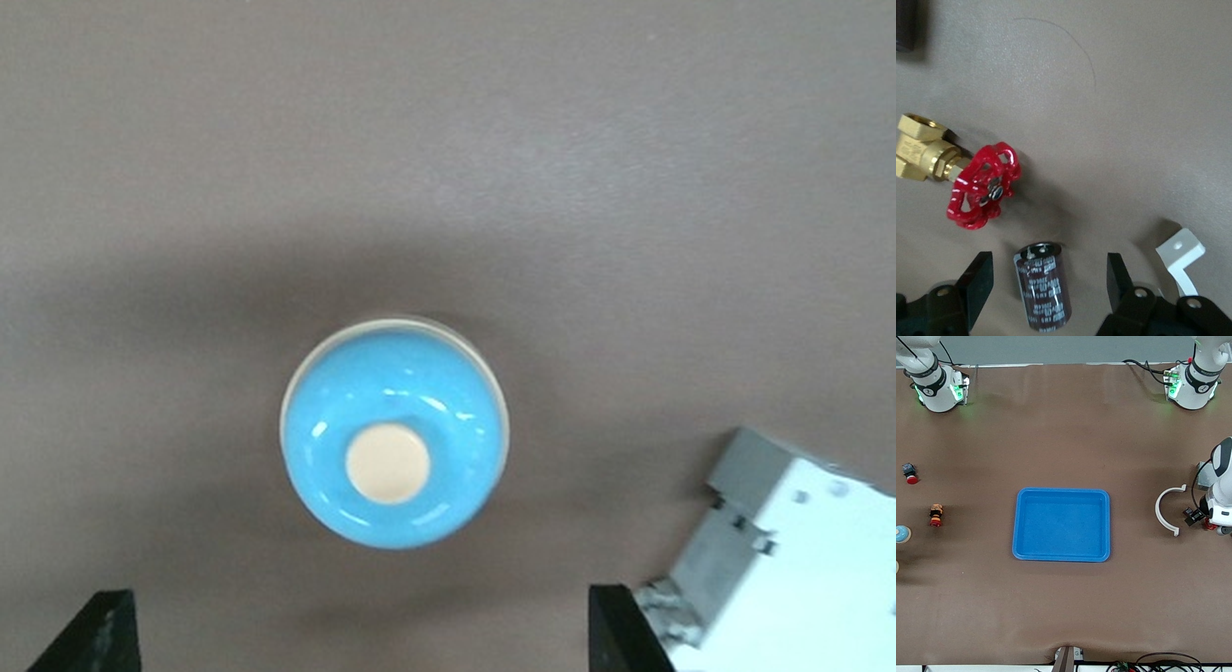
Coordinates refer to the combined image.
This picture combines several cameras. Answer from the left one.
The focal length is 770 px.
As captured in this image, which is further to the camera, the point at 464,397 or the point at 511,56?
the point at 511,56

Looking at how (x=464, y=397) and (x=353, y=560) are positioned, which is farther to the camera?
(x=353, y=560)

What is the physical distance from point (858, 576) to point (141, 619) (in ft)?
0.656

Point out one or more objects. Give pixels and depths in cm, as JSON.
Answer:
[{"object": "blue dome bell", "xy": [395, 458], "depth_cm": 18.5}]

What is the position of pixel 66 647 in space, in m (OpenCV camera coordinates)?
(-0.063, 0.051, 0.123)

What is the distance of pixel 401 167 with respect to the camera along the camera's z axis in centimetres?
21.5

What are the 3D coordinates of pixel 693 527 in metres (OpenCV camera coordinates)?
(0.072, 0.057, 0.230)

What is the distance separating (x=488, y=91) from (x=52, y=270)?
13.5cm

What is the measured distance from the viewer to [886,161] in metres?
0.218

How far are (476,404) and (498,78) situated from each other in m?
0.092

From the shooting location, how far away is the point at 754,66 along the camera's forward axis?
214 millimetres

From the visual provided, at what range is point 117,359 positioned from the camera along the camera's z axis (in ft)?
0.720

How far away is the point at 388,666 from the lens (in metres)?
0.233

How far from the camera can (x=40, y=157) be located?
8.34 inches

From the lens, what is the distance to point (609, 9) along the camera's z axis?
21.1cm

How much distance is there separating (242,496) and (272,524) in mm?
12

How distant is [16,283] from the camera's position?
21.6cm
